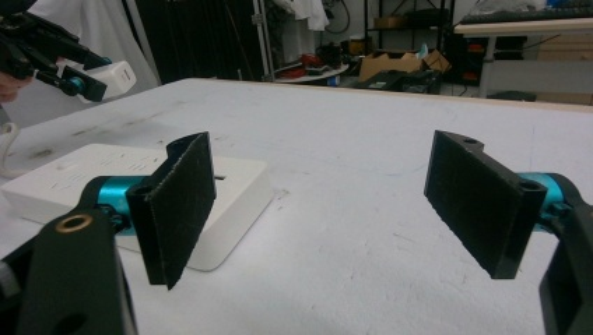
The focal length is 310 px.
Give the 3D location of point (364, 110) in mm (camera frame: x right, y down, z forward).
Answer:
(86, -71, 385)

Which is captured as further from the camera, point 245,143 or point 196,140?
point 245,143

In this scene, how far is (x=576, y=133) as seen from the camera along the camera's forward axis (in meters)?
0.274

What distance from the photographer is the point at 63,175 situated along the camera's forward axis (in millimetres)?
254

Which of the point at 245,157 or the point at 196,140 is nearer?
the point at 196,140

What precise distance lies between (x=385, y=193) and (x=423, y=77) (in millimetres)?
1614

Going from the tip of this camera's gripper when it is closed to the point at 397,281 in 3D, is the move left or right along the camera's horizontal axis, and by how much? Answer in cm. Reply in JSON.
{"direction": "right", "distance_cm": 4.5}

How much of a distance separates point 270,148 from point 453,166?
0.240 meters

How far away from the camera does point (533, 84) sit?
4.745 feet

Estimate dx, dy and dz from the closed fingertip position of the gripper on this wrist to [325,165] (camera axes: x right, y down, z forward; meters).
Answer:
(0.017, -0.008, 0.164)

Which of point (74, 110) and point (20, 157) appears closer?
point (20, 157)

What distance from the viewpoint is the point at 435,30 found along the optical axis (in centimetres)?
267.9

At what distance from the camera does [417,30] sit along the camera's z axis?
280.5 centimetres

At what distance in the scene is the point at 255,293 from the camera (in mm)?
164

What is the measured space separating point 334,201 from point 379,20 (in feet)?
10.383

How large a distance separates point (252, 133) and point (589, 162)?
0.310 meters

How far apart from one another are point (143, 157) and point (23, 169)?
0.200 meters

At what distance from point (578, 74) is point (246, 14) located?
203.3 centimetres

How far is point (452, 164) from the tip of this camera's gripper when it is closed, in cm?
4.4

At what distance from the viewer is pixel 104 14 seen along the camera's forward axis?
4.695 ft

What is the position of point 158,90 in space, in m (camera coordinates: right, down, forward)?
(-0.287, -0.161, 0.633)

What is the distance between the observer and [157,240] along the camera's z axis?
7.2 cm

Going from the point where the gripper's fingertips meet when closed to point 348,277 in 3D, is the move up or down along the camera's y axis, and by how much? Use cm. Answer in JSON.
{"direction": "down", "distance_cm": 5.4}

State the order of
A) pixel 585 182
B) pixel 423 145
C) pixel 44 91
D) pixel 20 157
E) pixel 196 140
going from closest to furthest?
pixel 196 140 < pixel 585 182 < pixel 423 145 < pixel 20 157 < pixel 44 91

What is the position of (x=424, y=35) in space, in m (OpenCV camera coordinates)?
(1.182, -1.214, 2.790)

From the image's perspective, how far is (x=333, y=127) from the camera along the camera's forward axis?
34.9cm

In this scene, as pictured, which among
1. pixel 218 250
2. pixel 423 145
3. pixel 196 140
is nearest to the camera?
pixel 196 140
